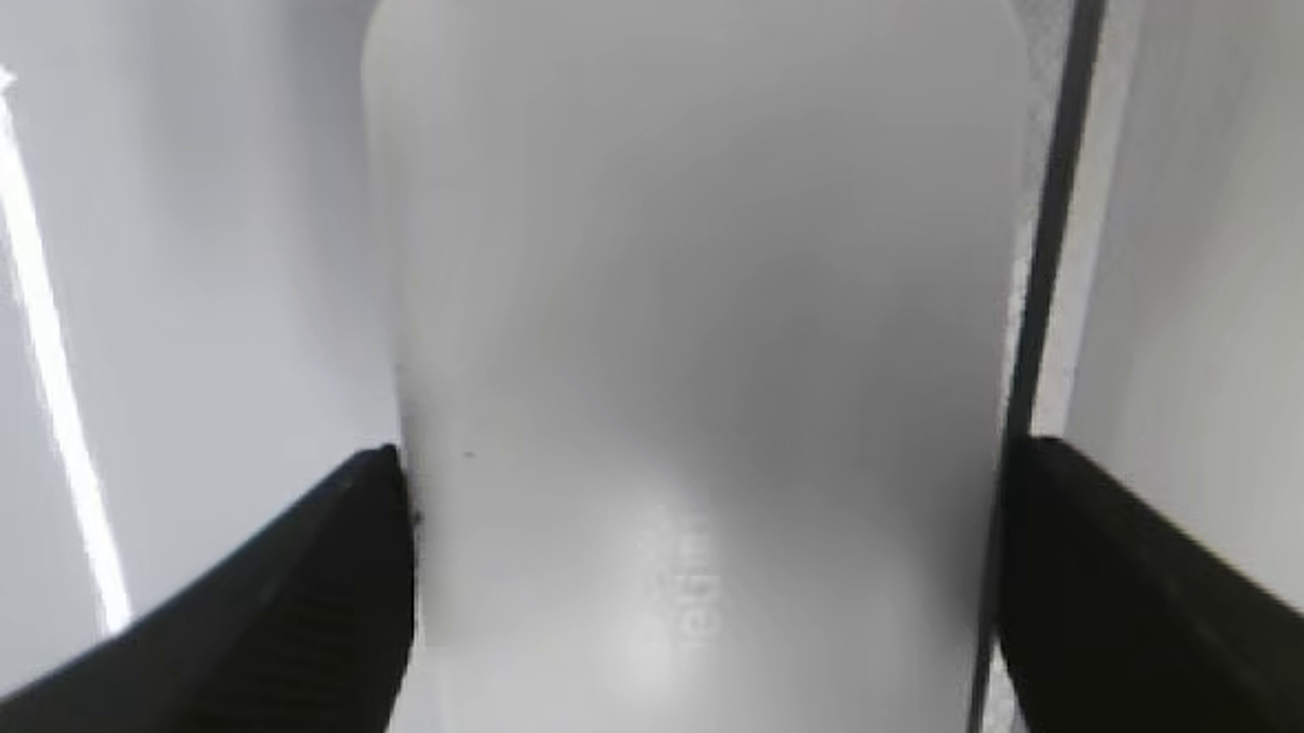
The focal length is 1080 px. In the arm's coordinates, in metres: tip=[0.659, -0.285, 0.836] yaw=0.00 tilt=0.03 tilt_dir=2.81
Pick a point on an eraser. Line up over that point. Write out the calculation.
Eraser: at (698, 353)
Where the gripper would land: (703, 515)
Gap right in the image ≈ -0.001 m
Gap up in the image ≈ 0.023 m
Image right, in the arm's axes = (cos(yaw), sin(yaw)) = (cos(0.00), sin(0.00)) = (1.000, 0.000)
Image up, in the arm's axes = (-sin(yaw), cos(yaw)) = (0.000, 1.000)
Move = gap right * image right + gap up * image up = -0.001 * (1.000, 0.000) + 0.023 * (0.000, 1.000) = (-0.001, 0.023) m
Goal = tip + move = (0.659, -0.285) + (-0.001, 0.023) = (0.658, -0.262) m
Length of the move = sqrt((-0.001)^2 + 0.023^2) = 0.023 m
Lined up to begin with (within 0.02 m)? 0.023 >= 0.02, so no
